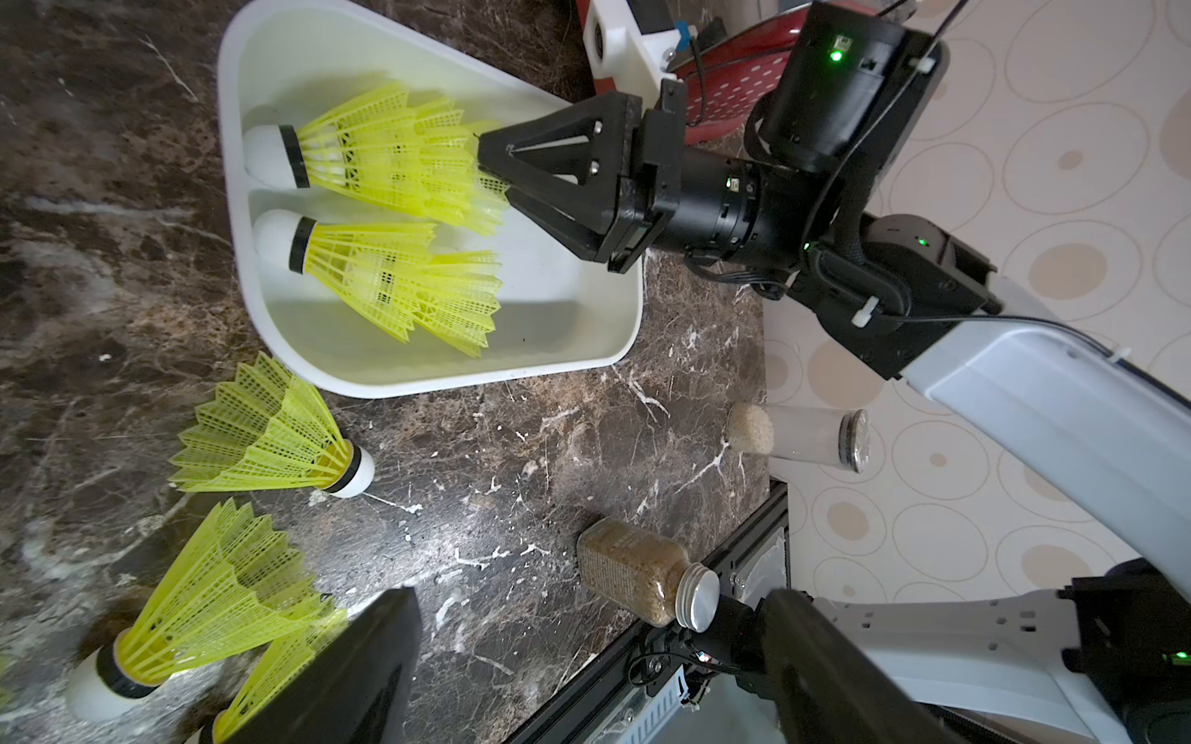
Q: I'd like to know which is nearer the camera: the silver lid at x=696, y=602 or the shuttlecock at x=233, y=597.
A: The shuttlecock
Q: What is the distance between the camera and the spice jar at x=634, y=566? A rough figure will do. Say it as you would aloud.
A: Thirty-two centimetres
Q: From the image, estimate how long the spice jar at x=634, y=566 really is. A rough figure will do. Say it as you would aloud.
A: Twelve centimetres
